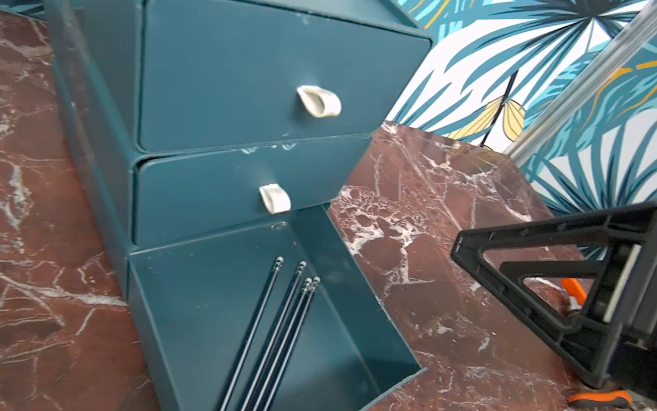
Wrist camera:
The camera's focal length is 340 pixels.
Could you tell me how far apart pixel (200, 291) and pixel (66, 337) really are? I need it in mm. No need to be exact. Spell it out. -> One hundred two millimetres
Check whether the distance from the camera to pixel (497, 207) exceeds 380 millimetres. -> Yes
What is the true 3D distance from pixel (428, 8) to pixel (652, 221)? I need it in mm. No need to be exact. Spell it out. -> Five hundred sixty-six millimetres
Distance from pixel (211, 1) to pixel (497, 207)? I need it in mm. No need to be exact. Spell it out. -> Six hundred forty-nine millimetres
